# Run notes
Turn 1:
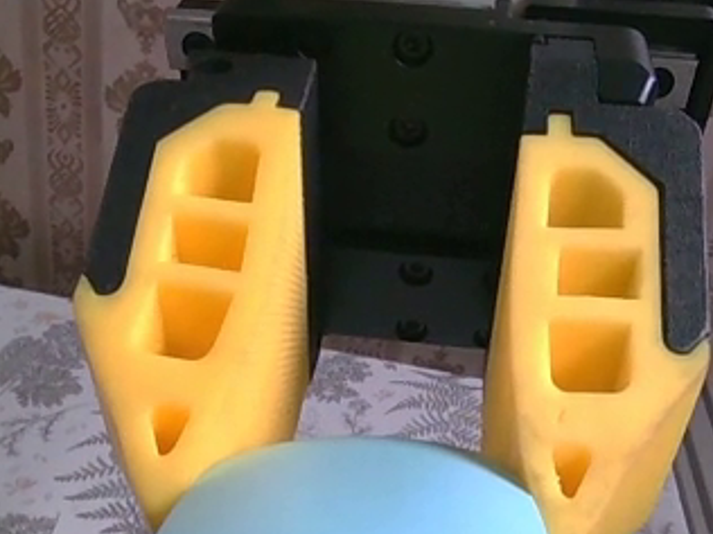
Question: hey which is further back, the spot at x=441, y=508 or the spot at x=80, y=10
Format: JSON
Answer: {"result": "spot at x=80, y=10"}

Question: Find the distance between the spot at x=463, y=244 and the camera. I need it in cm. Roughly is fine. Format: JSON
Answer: {"result_cm": 16}

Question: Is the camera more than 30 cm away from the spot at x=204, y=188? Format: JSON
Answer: {"result": false}

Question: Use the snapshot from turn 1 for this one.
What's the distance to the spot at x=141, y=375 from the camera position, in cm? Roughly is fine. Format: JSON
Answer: {"result_cm": 11}

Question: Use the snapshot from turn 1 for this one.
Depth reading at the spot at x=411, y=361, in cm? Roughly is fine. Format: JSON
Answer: {"result_cm": 79}

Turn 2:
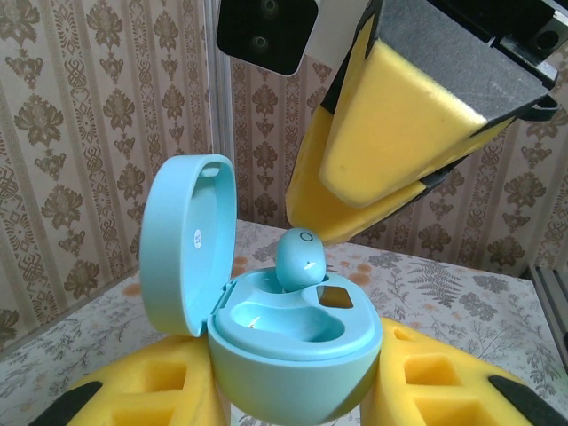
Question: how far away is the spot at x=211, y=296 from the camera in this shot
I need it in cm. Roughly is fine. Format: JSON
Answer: {"result_cm": 9}

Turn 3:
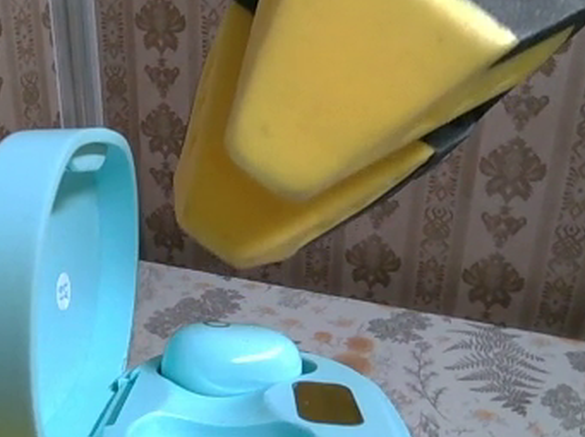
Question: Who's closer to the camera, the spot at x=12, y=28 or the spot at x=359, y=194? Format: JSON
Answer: {"result": "spot at x=359, y=194"}

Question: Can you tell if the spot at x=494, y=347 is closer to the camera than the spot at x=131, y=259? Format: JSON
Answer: {"result": false}

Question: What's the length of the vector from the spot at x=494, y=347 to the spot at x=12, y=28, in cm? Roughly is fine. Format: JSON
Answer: {"result_cm": 64}

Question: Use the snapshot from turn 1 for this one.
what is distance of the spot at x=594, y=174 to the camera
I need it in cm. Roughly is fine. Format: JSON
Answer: {"result_cm": 12}

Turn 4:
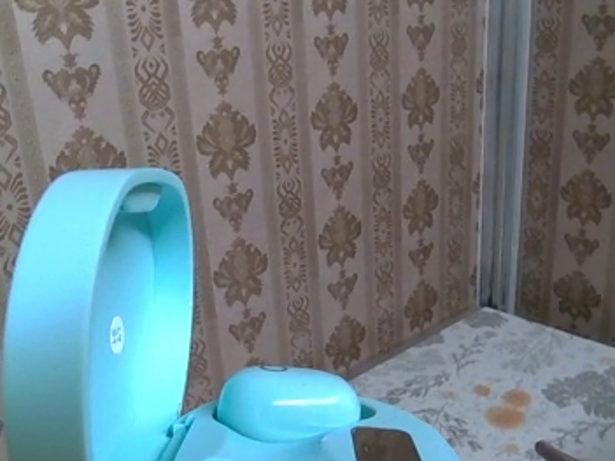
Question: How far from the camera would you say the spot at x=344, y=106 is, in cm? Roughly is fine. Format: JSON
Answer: {"result_cm": 75}

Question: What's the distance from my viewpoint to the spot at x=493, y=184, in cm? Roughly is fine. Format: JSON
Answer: {"result_cm": 95}

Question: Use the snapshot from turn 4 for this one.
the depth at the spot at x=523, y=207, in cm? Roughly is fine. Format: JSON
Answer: {"result_cm": 95}

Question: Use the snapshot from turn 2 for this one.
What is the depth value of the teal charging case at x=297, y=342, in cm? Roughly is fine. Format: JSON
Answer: {"result_cm": 7}

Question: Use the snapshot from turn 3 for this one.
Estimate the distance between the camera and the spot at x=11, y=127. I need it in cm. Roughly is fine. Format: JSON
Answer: {"result_cm": 77}

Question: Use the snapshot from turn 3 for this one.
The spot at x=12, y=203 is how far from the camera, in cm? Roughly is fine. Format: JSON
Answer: {"result_cm": 6}

